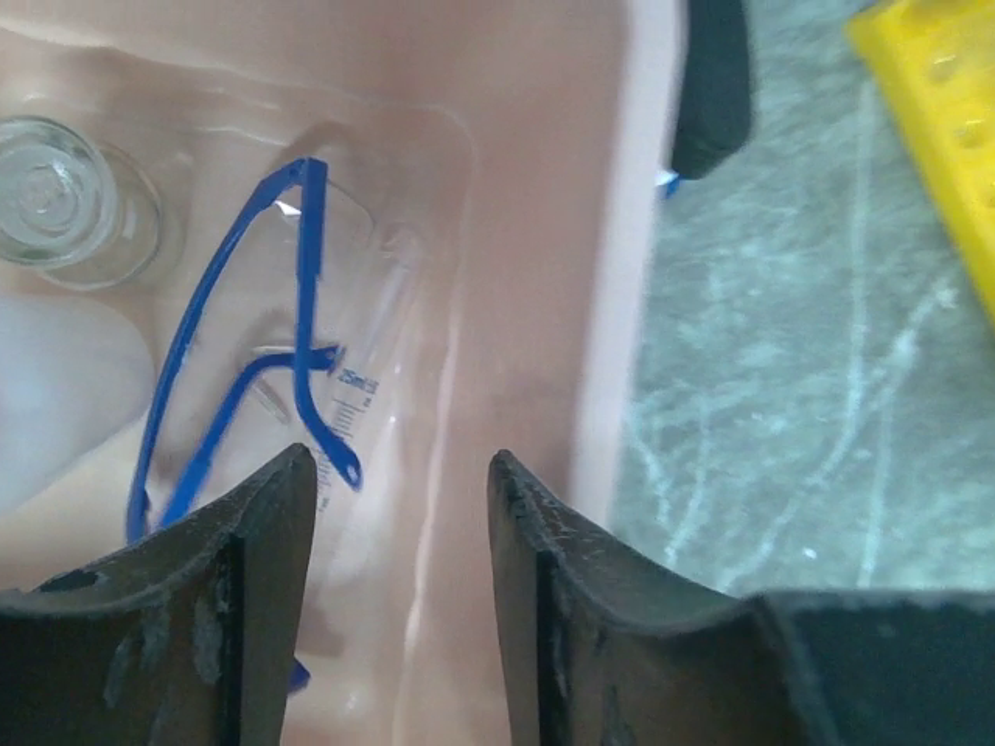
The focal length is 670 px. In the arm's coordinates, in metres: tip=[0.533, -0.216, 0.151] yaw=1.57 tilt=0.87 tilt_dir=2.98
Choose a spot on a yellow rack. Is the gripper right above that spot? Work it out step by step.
Yellow rack: pixel (977, 62)
Going straight down, the gripper lands at: (356, 409)
Offset right in the picture ≈ 0.273 m
Offset up in the picture ≈ 0.155 m
Picture right, in the arm's axes = (cos(yaw), sin(yaw)) = (cos(1.57), sin(1.57)) = (0.001, 1.000)
Picture up, in the arm's axes = (-sin(yaw), cos(yaw)) = (-1.000, 0.001)
Move = offset right · picture right + offset up · picture up = 0.273 · (0.001, 1.000) + 0.155 · (-1.000, 0.001) = (-0.155, 0.273) m
Target = tip + move = (0.533, -0.216) + (-0.155, 0.273) = (0.378, 0.057) m
Distance to move = √((-0.155)² + 0.273²) = 0.314 m
Lined up (within 0.02 m)? 0.314 ≥ 0.02, so no
